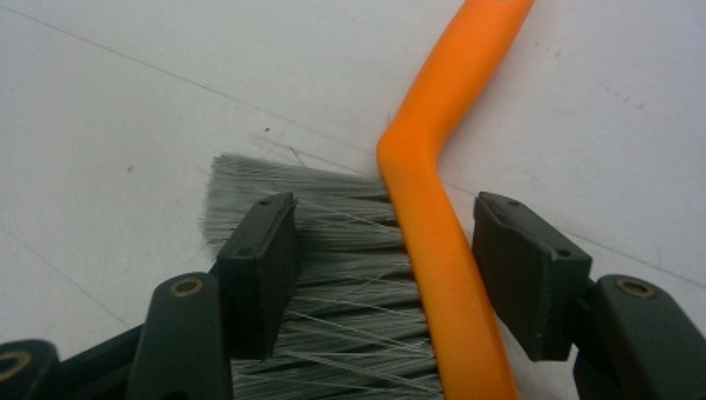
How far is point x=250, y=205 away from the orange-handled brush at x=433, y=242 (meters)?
About 0.062 meters
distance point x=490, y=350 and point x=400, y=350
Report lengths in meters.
About 0.021 meters
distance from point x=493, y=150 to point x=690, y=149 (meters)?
About 0.062 meters
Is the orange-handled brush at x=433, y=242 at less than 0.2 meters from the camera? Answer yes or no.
Yes
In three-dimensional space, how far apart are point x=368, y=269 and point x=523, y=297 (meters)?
About 0.039 meters
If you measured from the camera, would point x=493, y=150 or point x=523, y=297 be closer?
Point x=523, y=297
